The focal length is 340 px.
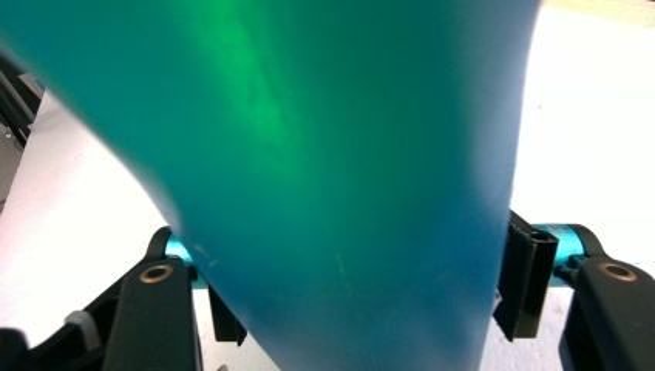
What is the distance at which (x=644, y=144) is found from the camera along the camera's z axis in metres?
0.182

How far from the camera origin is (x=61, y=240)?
0.762 ft

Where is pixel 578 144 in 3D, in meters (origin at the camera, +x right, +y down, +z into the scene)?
(0.145, -0.023, 0.191)

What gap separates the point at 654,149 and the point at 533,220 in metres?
0.083

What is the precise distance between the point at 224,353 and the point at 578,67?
29.2cm

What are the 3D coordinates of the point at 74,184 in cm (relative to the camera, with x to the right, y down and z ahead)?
(-21.0, 0.0, 27.7)

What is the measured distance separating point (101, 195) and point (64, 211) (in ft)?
0.097

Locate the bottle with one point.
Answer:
(332,155)

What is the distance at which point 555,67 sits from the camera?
245 millimetres

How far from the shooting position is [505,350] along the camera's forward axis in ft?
0.426

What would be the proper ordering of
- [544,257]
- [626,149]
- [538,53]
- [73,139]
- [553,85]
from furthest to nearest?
[73,139]
[538,53]
[553,85]
[626,149]
[544,257]

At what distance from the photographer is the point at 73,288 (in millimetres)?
199

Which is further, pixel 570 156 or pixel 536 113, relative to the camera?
pixel 536 113

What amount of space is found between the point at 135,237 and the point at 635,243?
27.0 centimetres

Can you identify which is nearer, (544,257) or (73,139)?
(544,257)

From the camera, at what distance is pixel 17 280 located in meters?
0.215

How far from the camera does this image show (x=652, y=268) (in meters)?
0.139

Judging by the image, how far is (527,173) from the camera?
0.185 m
